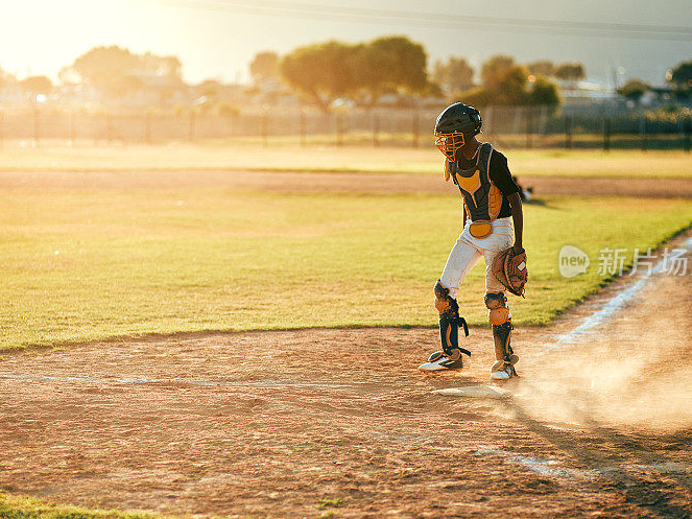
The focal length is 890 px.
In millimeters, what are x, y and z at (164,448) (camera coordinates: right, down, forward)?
(-1078, 1122, 5314)

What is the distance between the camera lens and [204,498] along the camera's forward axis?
4494 mm

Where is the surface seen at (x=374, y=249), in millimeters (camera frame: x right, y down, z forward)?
(490, -181, 15430)

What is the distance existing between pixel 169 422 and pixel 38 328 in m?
3.79

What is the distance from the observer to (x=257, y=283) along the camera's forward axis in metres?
12.1

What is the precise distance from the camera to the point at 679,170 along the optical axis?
1406 inches

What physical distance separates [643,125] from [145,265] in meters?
54.7

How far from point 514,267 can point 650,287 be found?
5.91 metres

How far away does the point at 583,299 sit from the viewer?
11.1 meters

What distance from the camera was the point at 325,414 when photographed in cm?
605

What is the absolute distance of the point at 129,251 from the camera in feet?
49.3

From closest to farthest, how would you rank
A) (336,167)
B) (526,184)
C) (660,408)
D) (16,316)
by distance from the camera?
(660,408) → (16,316) → (526,184) → (336,167)

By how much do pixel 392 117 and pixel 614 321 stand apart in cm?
6775

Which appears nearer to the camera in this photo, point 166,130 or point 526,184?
point 526,184

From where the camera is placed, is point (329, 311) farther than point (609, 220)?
No

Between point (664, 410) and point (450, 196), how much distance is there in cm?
1984

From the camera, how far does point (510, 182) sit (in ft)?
22.3

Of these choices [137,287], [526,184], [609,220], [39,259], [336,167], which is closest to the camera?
[137,287]

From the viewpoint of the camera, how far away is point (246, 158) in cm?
4534

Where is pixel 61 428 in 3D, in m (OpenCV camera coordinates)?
(-1.82, 1.08, 5.73)

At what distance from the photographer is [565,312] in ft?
33.6

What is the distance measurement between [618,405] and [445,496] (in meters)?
2.31
